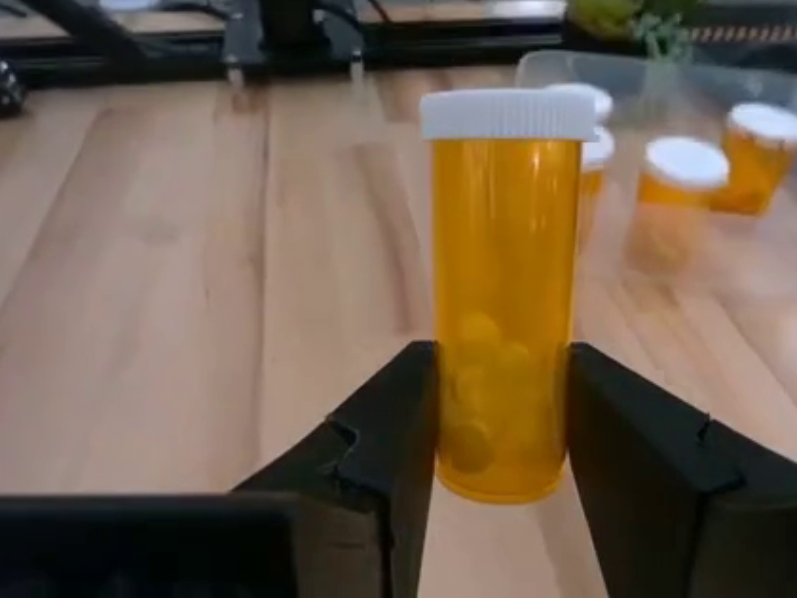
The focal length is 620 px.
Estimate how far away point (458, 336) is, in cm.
9.4
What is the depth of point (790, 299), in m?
0.359
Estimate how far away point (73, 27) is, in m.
0.513
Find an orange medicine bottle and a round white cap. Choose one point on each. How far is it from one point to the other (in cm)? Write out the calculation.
Orange medicine bottle: pixel (503, 133), depth ≈ 8.5 cm
Round white cap: pixel (769, 122), depth ≈ 38.1 cm
Difference in the image plane ≈ 20.5 cm
Depth difference = 38.1 - 8.5 = 29.6 cm
Distance = sqrt(difference in the image plane^2 + depth difference^2) = sqrt(20.5^2 + 29.6^2) = 36.0 cm
